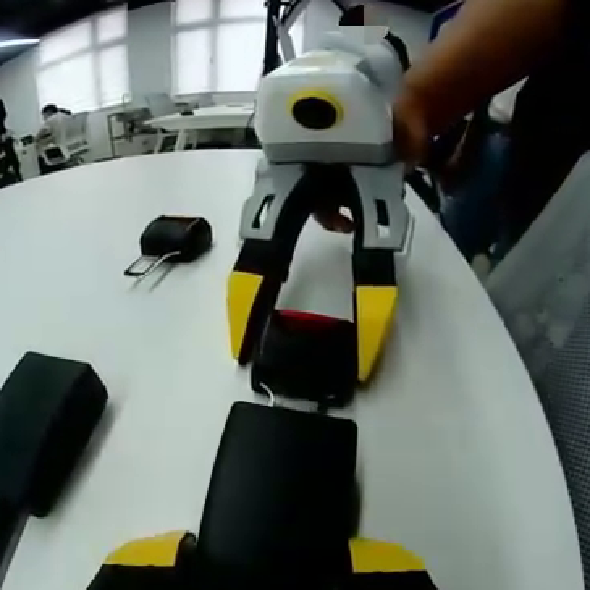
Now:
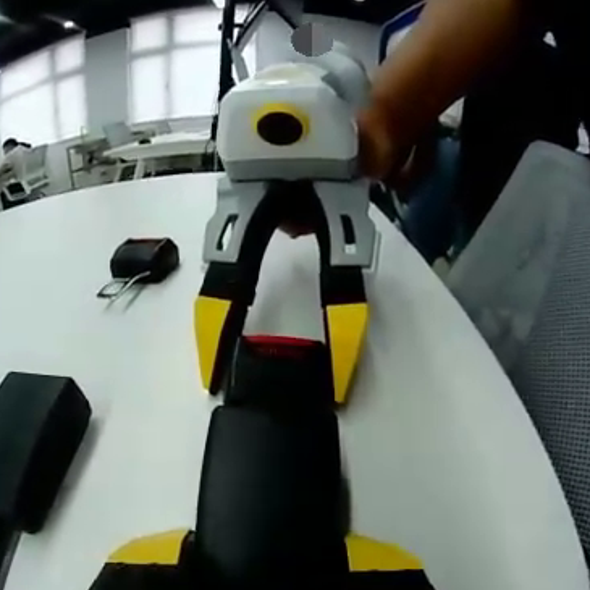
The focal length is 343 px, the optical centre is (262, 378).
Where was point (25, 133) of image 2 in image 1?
[64, 100]
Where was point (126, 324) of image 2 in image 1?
[154, 302]
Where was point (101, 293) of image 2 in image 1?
[128, 271]
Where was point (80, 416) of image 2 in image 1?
[95, 401]
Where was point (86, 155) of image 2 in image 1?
[127, 124]
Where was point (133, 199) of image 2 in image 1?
[170, 172]
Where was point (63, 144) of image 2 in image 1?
[104, 112]
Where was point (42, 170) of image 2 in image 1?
[82, 136]
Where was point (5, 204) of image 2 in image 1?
[43, 169]
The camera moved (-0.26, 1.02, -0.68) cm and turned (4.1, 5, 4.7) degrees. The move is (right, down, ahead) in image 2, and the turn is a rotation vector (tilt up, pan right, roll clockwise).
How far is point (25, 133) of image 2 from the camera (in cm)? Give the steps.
Match in image 1: (64, 100)
Lens distortion: too large to triangulate
Depth ≈ 262.6 cm
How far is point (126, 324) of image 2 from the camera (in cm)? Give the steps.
Match in image 1: (154, 302)
Lens distortion: too large to triangulate
Depth ≈ 22.5 cm
